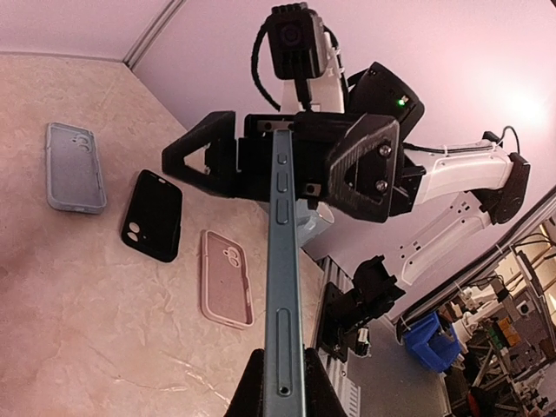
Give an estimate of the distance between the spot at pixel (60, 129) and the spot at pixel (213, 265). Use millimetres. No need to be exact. 298 mm
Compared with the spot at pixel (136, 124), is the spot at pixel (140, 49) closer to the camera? no
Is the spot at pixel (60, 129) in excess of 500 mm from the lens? no
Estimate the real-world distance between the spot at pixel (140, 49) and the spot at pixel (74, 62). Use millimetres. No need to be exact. 255 mm
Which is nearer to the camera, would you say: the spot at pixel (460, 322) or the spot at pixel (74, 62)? the spot at pixel (74, 62)
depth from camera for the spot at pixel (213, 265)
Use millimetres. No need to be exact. 419 mm
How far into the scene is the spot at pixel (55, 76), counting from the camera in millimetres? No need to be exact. 399 mm
